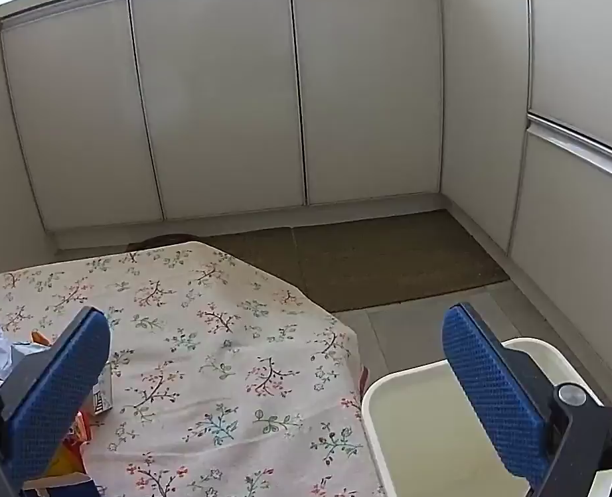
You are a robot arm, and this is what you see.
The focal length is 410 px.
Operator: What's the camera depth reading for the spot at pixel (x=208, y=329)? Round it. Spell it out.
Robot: Eighteen inches
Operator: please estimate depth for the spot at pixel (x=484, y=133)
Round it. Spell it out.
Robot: Thirty-four inches
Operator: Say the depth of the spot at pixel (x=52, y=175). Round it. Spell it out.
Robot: Thirty-nine inches
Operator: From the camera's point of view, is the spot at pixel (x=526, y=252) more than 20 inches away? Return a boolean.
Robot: True
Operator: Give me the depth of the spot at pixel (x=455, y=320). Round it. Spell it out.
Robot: Four inches
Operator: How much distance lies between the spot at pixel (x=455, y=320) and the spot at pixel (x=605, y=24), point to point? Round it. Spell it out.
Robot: Twenty-four inches
